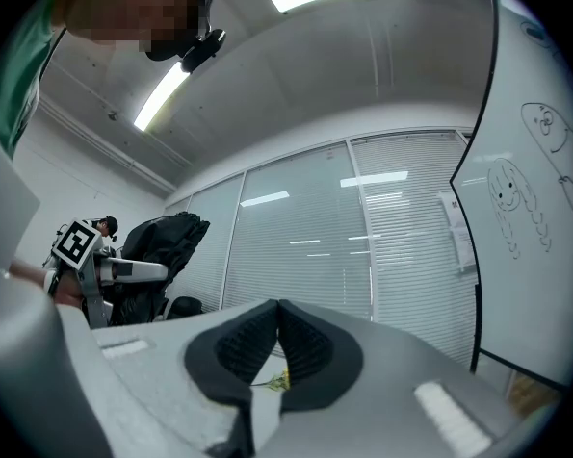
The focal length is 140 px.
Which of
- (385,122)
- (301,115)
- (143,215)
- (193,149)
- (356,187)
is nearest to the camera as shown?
(356,187)

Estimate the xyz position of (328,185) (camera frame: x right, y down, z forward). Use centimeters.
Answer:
(33.2, -34.0, 108.7)

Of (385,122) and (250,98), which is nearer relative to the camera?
(385,122)

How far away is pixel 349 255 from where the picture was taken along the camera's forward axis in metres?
0.85

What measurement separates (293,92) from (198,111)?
1.66 meters

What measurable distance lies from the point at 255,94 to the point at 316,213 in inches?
87.77

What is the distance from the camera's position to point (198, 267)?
136.8cm

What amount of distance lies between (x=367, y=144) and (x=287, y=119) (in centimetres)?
122.8

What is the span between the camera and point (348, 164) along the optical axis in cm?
108.5

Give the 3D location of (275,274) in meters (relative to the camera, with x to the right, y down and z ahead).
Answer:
(-0.073, 0.323, 0.995)

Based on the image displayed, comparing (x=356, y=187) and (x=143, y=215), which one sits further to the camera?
(x=143, y=215)

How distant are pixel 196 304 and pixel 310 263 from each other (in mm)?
987

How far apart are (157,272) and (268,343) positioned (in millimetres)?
193

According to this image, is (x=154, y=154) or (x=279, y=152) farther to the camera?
(x=154, y=154)

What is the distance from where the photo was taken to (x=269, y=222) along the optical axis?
1.19m

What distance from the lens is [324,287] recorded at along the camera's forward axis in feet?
2.75

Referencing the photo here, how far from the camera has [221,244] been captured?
52.39 inches

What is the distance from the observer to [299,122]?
62.84 inches

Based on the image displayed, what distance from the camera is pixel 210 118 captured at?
204.0 cm

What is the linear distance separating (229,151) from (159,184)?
1771 mm

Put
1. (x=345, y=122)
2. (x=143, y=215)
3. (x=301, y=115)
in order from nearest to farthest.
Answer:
(x=345, y=122), (x=301, y=115), (x=143, y=215)

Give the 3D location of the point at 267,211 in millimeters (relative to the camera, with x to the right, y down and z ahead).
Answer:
(-166, -155, 1241)

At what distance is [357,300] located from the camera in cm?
73.6
